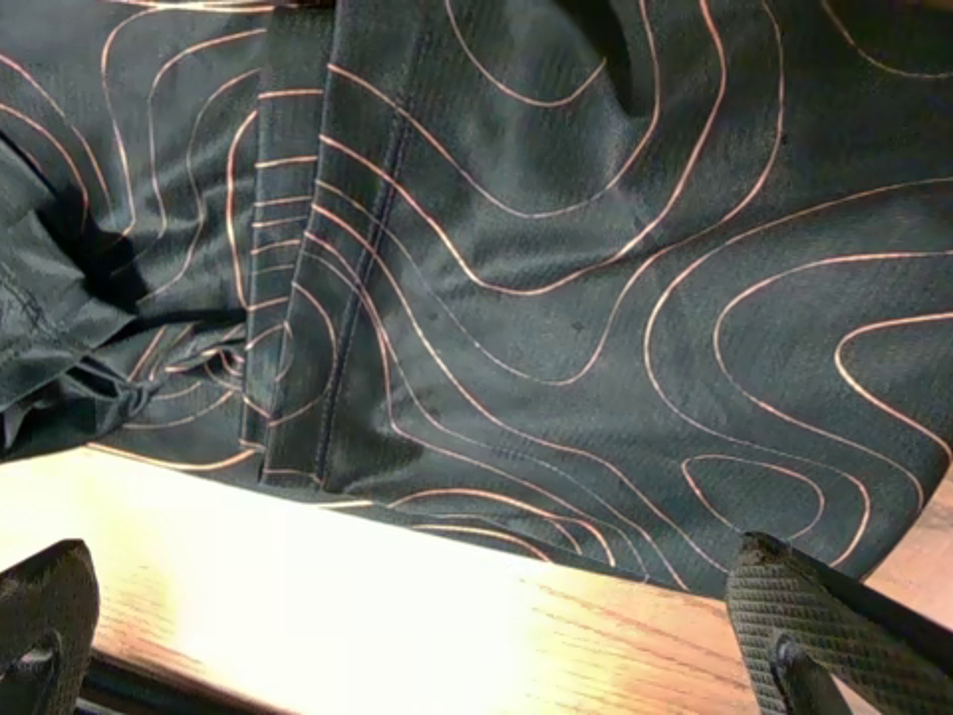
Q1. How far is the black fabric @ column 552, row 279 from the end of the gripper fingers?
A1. Estimated at 4.5 inches.

